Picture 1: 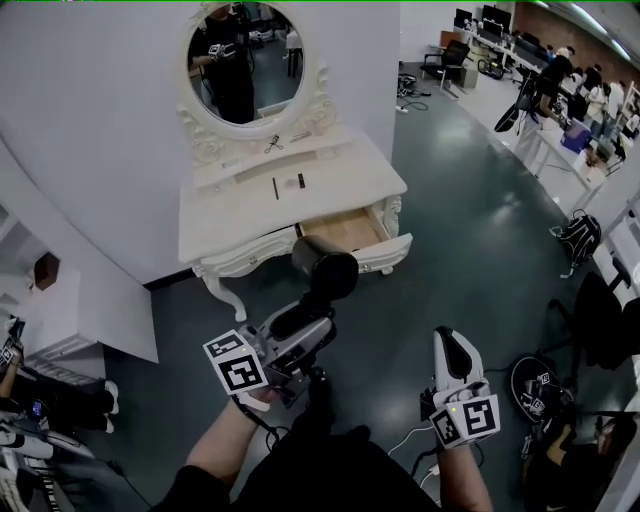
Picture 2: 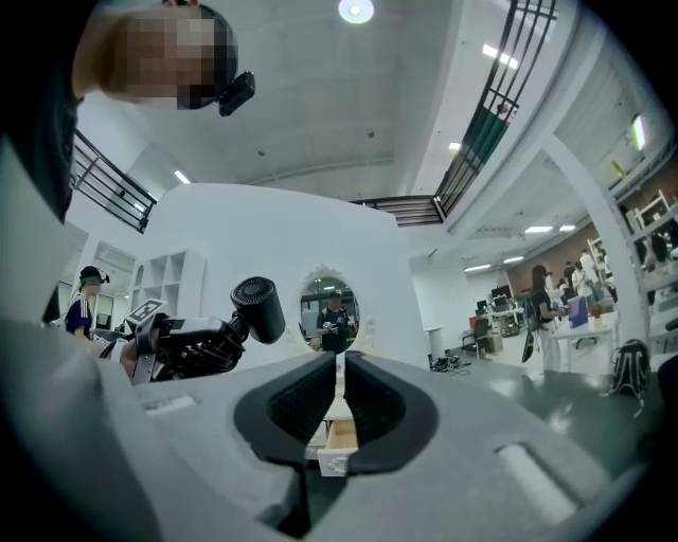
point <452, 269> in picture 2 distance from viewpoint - 4.1 metres.
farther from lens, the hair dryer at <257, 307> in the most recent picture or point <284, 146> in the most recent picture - Point <284, 146> in the most recent picture.
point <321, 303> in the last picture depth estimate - 1.2 metres.
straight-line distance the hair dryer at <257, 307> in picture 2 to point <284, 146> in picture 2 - 5.2 metres.
